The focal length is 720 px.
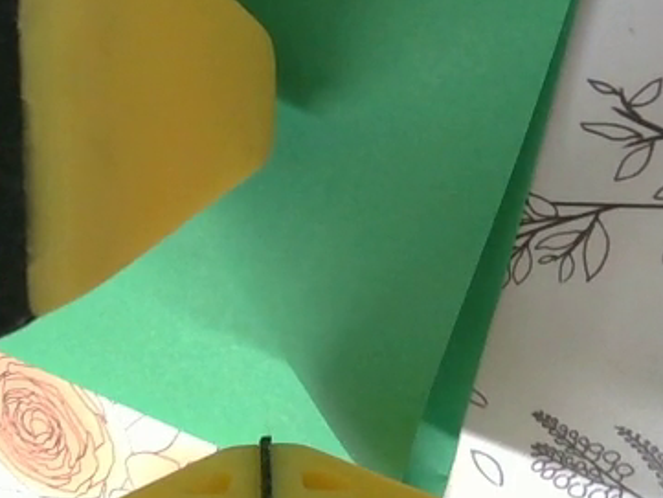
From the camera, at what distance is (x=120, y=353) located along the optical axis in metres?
0.123

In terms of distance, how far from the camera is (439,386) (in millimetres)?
105

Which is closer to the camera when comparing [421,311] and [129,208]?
[129,208]

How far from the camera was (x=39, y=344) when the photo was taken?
0.129 m

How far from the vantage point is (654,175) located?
0.279 feet

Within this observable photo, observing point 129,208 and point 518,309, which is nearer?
point 129,208

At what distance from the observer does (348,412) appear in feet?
0.367

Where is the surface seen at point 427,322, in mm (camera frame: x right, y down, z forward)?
(13, 10, 101)

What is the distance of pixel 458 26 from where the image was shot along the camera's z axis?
8.5 cm

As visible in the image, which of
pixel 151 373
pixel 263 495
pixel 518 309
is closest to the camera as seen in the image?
pixel 263 495

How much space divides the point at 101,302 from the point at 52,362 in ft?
0.066

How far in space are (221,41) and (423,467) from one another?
7.2cm

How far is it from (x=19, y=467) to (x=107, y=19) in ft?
0.409

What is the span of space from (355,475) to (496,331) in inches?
1.16

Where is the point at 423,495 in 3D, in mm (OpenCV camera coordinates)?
(9, 26, 78)

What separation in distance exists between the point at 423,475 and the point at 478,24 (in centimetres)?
6.6

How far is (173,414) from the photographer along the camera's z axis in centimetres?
12.5

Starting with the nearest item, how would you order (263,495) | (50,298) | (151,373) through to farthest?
(50,298)
(263,495)
(151,373)

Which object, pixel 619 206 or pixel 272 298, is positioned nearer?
pixel 619 206

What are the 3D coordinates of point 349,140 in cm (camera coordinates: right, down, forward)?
(0.2, -1.4, 9.4)

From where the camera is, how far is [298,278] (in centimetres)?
10.5

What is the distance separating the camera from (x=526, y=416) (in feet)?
0.336

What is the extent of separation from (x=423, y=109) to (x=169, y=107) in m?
0.038
